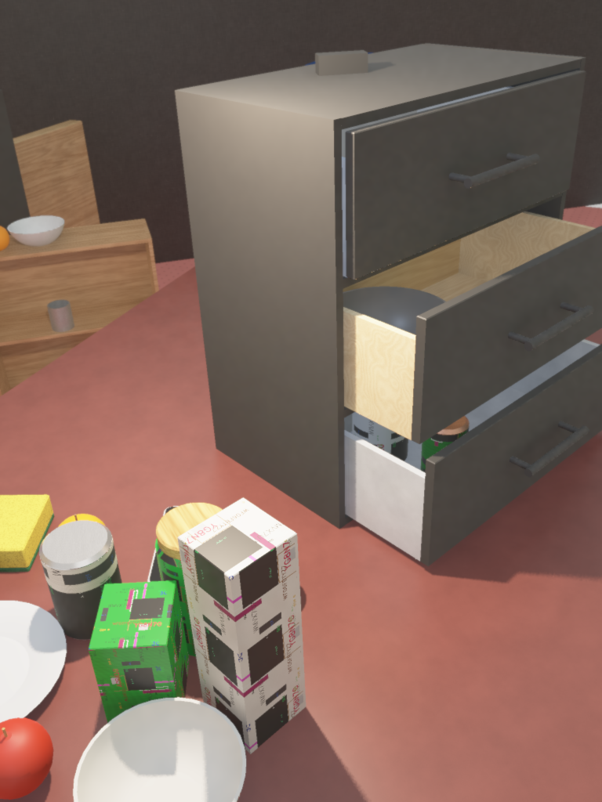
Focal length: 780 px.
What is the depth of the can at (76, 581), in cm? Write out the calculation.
Real span ≈ 7.0 cm
Endpoints: (49, 589), (118, 570)
Apparent span = sqrt((118 - 49)^2 + (589 - 570)^2) = 72 px
Distance from the camera = focal length * real span / apparent span = 780 * 7.0 / 72 = 75.8 cm
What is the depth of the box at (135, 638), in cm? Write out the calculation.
Real span ≈ 10.8 cm
Endpoints: (127, 583), (146, 701)
Apparent span = sqrt((146 - 127)^2 + (701 - 583)^2) = 120 px
Distance from the camera = focal length * real span / apparent span = 780 * 10.8 / 120 = 70.2 cm
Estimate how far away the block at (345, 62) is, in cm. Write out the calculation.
Real span ≈ 6.3 cm
Endpoints: (315, 64), (367, 61)
Apparent span = sqrt((367 - 315)^2 + (64 - 61)^2) = 52 px
Distance from the camera = focal length * real span / apparent span = 780 * 6.3 / 52 = 94.5 cm
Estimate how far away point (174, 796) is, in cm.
67.5
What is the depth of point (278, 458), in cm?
101.2
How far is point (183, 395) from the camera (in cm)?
126.2
